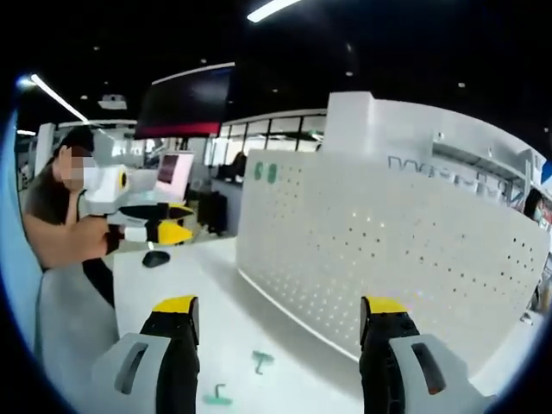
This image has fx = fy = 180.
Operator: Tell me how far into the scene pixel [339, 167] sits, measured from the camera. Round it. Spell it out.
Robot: twenty-nine centimetres
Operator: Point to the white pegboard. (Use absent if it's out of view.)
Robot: [388, 241]
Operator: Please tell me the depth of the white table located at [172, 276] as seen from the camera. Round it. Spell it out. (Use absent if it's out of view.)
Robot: forty-four centimetres
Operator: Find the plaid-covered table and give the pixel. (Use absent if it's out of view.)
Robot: absent
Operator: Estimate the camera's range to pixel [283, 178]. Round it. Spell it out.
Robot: thirty-eight centimetres
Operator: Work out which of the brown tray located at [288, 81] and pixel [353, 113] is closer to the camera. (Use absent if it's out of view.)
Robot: absent
